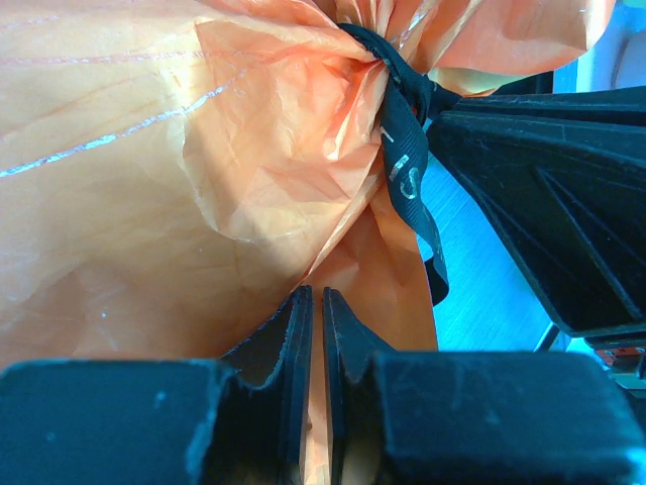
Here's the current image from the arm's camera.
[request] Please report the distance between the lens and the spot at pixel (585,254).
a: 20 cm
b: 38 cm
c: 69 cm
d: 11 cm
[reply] d
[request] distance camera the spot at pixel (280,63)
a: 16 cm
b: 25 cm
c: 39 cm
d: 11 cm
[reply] d
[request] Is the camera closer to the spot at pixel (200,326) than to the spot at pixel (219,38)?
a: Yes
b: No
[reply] b
